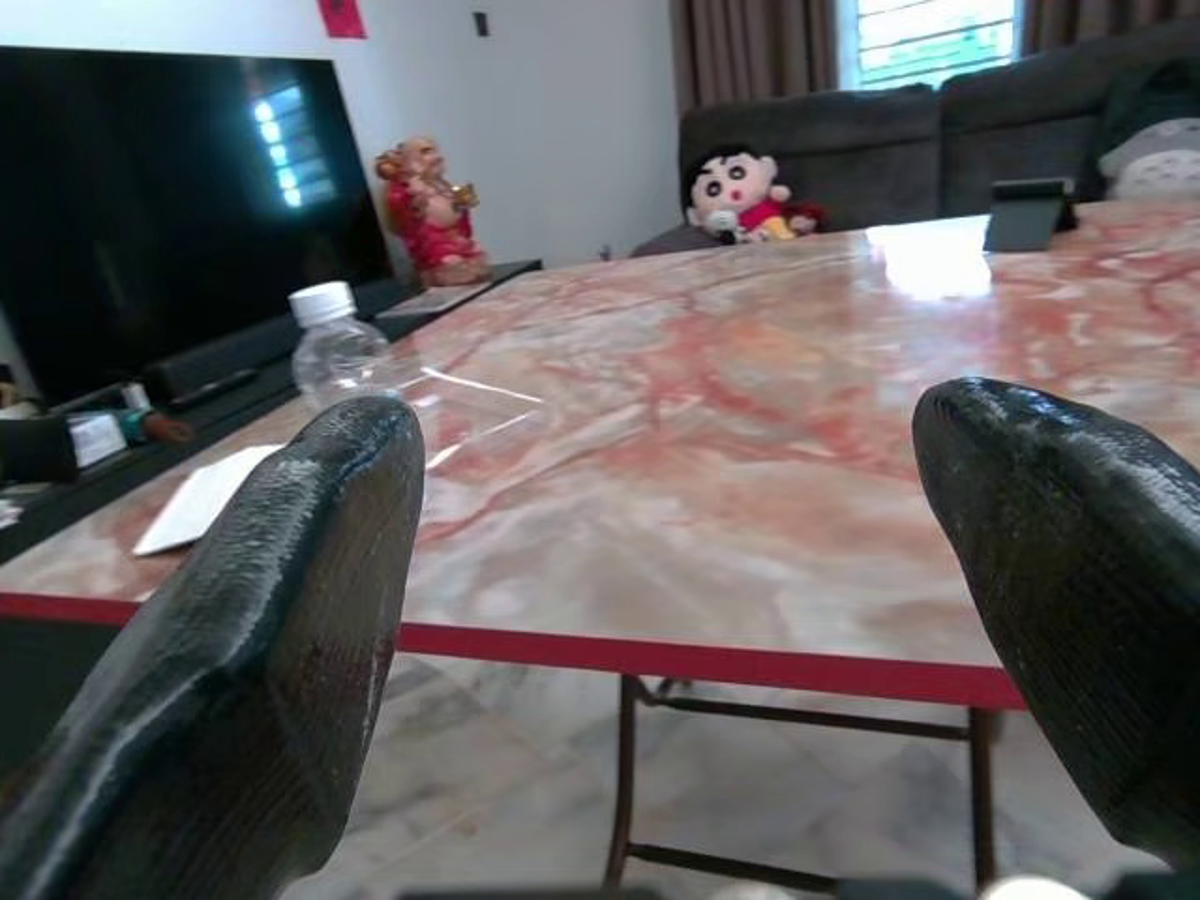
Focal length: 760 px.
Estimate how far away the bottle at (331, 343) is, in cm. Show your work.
True size ≈ 4.6 cm
Endpoints: (295, 353), (377, 332)
Size in the image = √((377 - 295)² + (353 - 332)²) = 85 px
Depth = focal length · true size / size in the image = 760 · 4.6 / 85 = 41.1 cm
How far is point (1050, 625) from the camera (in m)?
0.074
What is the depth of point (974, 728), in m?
0.759
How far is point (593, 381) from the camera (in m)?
0.624
